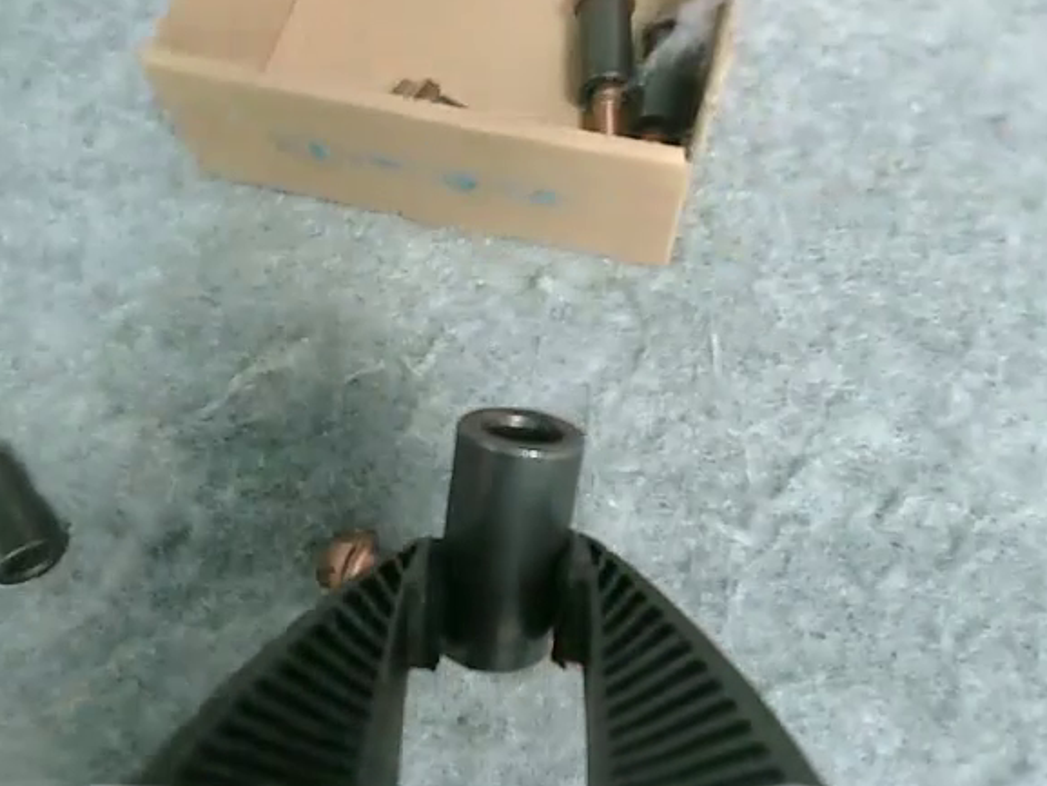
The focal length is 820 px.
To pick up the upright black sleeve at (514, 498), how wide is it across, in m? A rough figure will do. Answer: 0.02 meters.
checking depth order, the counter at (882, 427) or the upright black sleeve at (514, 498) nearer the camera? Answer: The upright black sleeve.
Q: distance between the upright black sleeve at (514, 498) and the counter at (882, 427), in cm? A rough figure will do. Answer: 14 centimeters.
